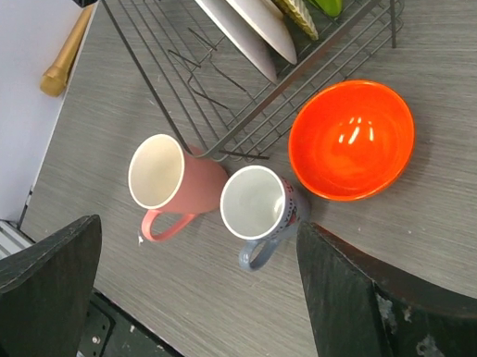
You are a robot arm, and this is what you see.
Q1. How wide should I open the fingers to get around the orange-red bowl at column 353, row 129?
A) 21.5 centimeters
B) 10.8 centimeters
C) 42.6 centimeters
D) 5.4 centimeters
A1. B) 10.8 centimeters

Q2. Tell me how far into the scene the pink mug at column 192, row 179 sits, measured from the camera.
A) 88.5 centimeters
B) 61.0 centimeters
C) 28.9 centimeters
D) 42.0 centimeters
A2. D) 42.0 centimeters

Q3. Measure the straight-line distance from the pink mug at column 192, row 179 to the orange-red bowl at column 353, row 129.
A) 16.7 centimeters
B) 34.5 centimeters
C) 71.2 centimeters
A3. A) 16.7 centimeters

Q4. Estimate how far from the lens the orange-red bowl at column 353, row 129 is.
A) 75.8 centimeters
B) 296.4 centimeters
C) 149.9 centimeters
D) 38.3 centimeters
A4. D) 38.3 centimeters

